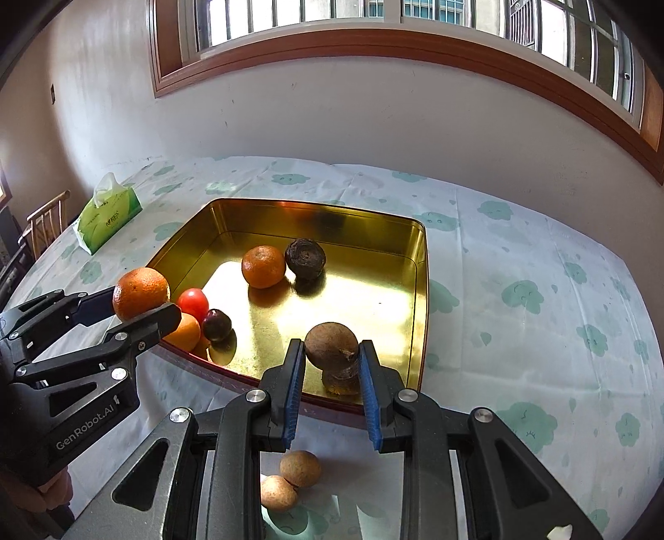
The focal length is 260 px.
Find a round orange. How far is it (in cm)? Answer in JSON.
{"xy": [264, 263], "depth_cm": 21.9}
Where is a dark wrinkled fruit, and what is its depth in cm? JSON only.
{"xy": [305, 257], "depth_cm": 23.0}
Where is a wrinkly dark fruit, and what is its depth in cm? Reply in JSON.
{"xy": [330, 345], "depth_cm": 10.9}
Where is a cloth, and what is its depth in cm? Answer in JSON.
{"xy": [543, 334], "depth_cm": 18.7}
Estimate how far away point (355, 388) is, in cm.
16.4
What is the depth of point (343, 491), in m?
0.120
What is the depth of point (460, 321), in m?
0.206
